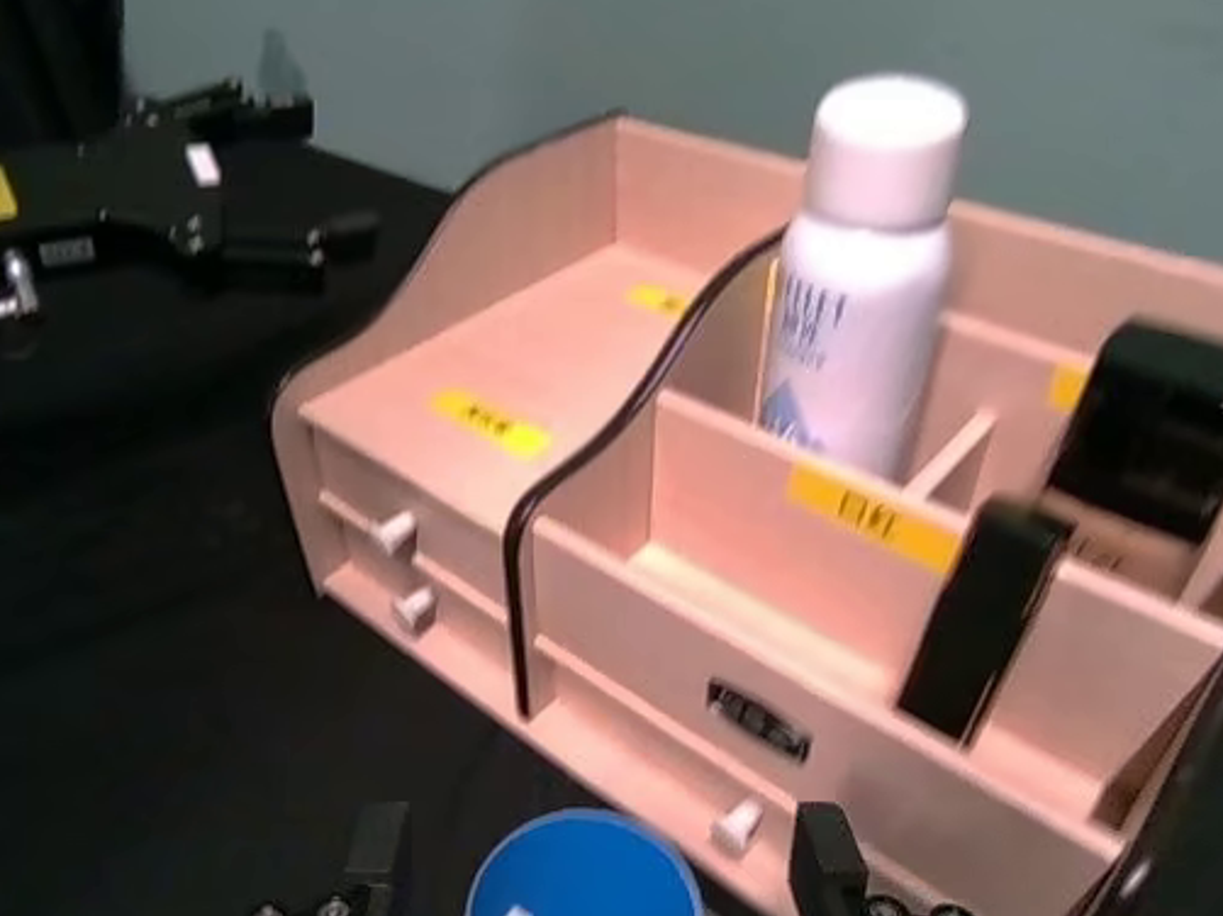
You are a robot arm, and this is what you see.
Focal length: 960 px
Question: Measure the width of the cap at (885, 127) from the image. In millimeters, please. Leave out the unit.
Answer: 34

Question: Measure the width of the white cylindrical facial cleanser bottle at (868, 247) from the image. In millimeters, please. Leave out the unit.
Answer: 41

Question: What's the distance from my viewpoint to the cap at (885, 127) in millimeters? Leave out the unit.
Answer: 219

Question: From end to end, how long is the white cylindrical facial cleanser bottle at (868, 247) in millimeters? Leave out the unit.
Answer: 99

